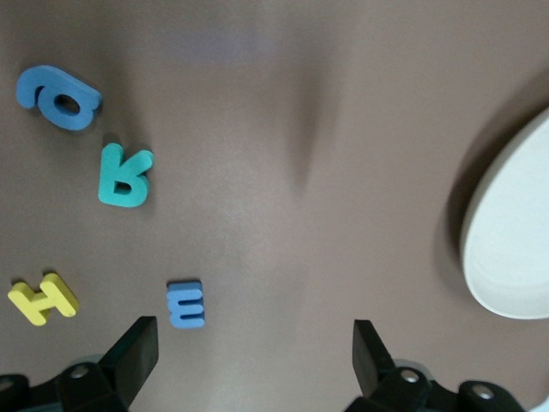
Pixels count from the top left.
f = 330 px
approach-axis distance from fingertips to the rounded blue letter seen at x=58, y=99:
0.7 centimetres
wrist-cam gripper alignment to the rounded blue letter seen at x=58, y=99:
9.7 centimetres to the left, 11.6 centimetres up
